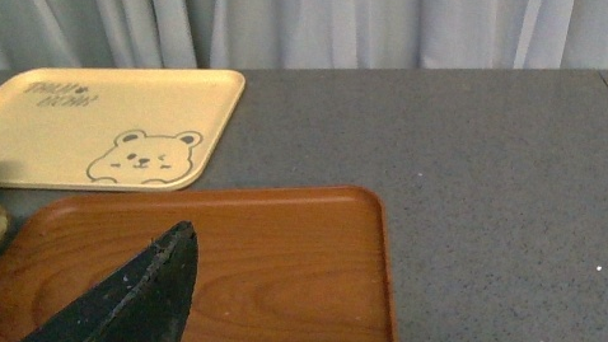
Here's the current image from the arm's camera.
how far do the fingers have to go forward to get to the wood-grain tray at pixel (290, 340)
about 151 millimeters
Is the wood-grain tray at pixel (290, 340) positioned to the left or right of the gripper in this frame?
left
